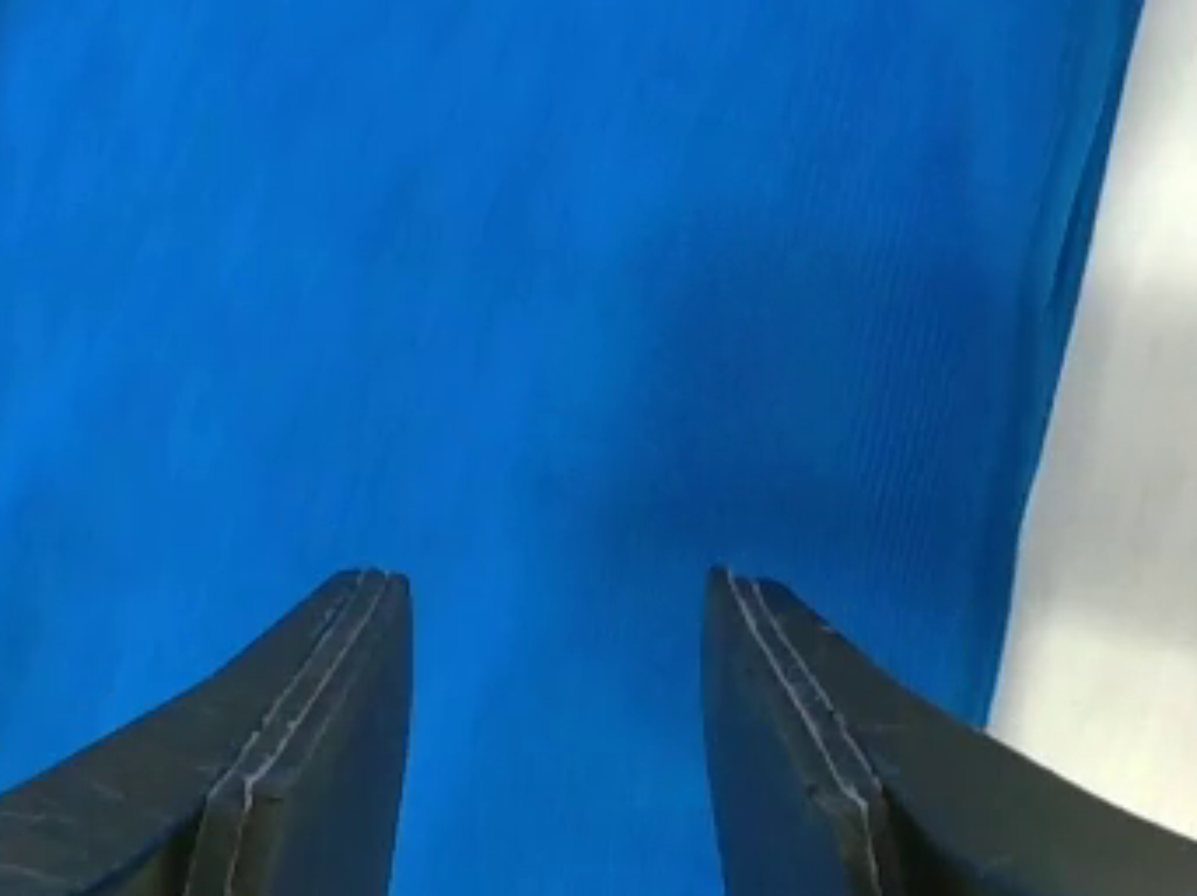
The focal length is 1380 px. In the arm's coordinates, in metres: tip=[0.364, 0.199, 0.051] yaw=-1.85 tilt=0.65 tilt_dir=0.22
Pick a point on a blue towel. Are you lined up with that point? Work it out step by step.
Blue towel: pixel (148, 103)
Where the gripper would land if lowered vertically: (643, 456)
Offset right in the picture ≈ -0.077 m
Offset up in the picture ≈ 0.044 m
Picture right, in the arm's axes = (cos(yaw), sin(yaw)) = (cos(-1.85), sin(-1.85)) = (-0.276, -0.961)
Picture up, in the arm's axes = (-sin(yaw), cos(yaw)) = (0.961, -0.276)
Move = offset right · picture right + offset up · picture up = -0.077 · (-0.276, -0.961) + 0.044 · (0.961, -0.276) = (0.064, 0.062) m
New position = tip + move = (0.364, 0.199) + (0.064, 0.062) = (0.428, 0.261) m
Length of the move = √(0.064² + 0.062²) = 0.089 m
Lined up (within 0.02 m)? 0.089 ≥ 0.02, so no
